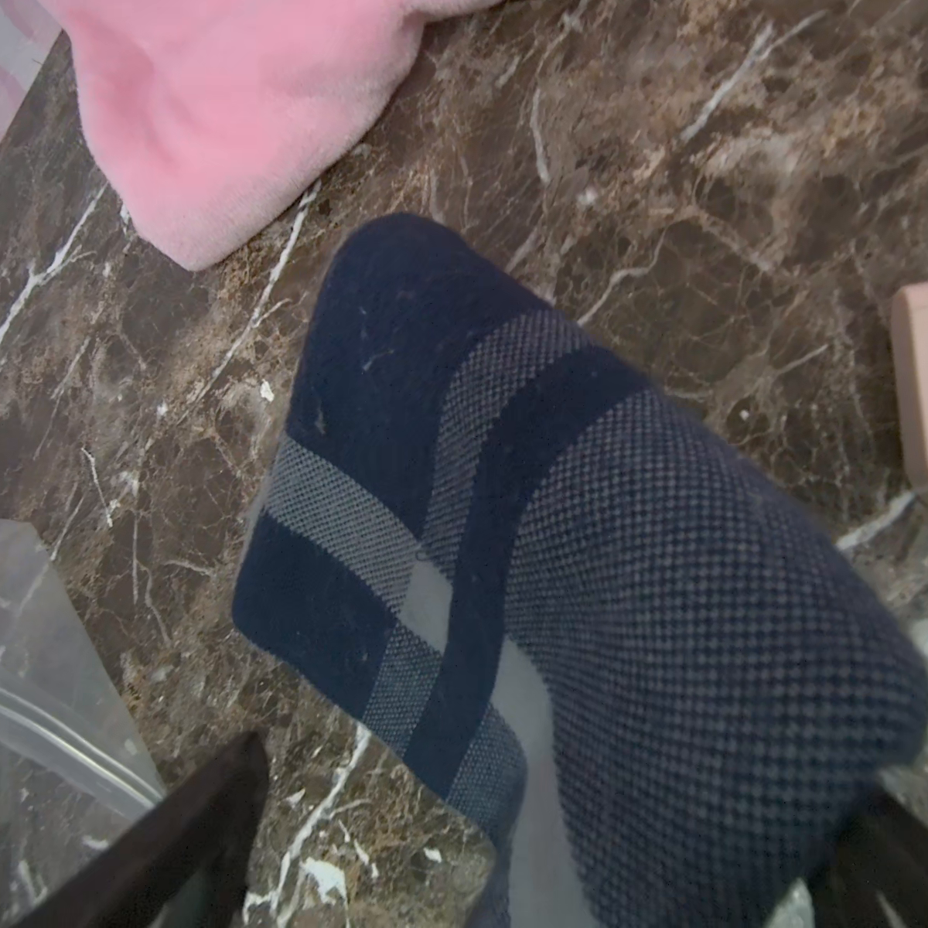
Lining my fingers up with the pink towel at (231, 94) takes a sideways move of 0.130 m left.
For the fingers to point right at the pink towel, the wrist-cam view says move up.
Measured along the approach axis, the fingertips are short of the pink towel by 0.208 m.
